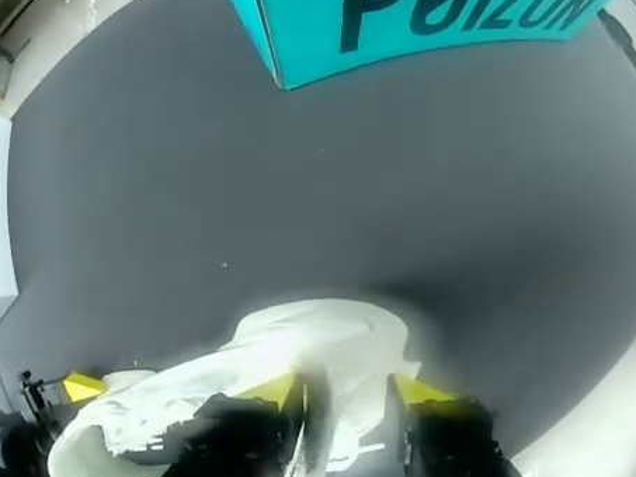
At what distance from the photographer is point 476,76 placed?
0.219 m

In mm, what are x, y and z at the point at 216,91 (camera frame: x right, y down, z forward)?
(-90, -129, 226)

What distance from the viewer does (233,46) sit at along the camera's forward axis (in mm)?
230

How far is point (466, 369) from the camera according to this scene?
0.198m

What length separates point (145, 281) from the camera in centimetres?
21.6

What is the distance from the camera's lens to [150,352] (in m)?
0.211

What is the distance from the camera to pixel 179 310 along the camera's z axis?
0.697 feet

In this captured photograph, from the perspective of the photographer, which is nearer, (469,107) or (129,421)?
(129,421)

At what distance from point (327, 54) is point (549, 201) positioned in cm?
22.7

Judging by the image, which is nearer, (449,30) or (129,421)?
(129,421)

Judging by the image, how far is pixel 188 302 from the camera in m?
0.213

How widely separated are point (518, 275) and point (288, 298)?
187 millimetres

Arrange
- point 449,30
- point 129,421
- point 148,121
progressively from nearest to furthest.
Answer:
point 129,421
point 449,30
point 148,121

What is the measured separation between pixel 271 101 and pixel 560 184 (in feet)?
0.891

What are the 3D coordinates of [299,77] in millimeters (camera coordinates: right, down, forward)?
(-17, -128, 211)

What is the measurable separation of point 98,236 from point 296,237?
7.51 inches

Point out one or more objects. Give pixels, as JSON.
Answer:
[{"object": "shoe", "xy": [315, 338]}]

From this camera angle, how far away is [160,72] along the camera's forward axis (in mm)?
233
